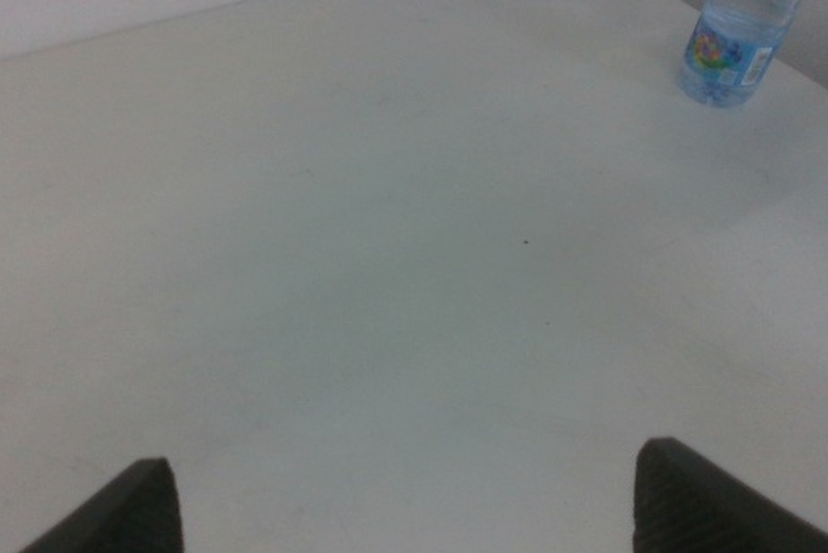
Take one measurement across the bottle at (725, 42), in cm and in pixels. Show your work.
Real size ≈ 6.1 cm
Endpoints: (695, 30), (771, 60)
Apparent size = √((771 − 695)² + (60 − 30)²) = 82 px
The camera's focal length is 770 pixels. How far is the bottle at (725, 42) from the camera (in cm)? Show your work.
Distance from the camera = focal length × real size ÷ apparent size = 770 × 6.1 ÷ 82 = 57.3 cm
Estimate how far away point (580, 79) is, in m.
0.648
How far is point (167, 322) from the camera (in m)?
0.443
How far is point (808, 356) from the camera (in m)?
0.469
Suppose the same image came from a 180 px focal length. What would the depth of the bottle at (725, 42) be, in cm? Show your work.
Distance from the camera = focal length × real size ÷ apparent size = 180 × 6.1 ÷ 82 = 13.4 cm
